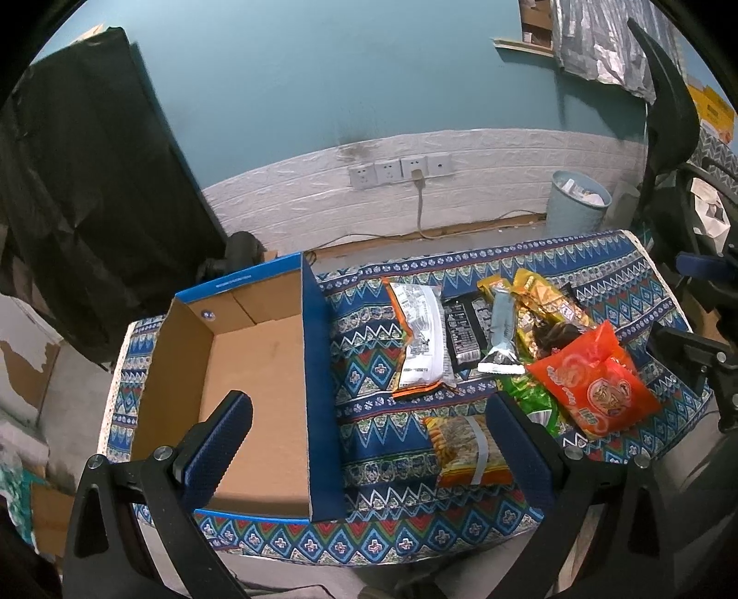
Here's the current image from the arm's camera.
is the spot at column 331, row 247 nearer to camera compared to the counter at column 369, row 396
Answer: no
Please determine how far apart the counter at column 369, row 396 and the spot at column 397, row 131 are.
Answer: 76.5 centimetres
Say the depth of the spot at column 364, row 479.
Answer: 26.3 centimetres
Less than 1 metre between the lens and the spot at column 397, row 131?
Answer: yes
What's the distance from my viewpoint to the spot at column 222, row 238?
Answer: 90.8 centimetres
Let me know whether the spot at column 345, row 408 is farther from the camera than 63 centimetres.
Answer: no
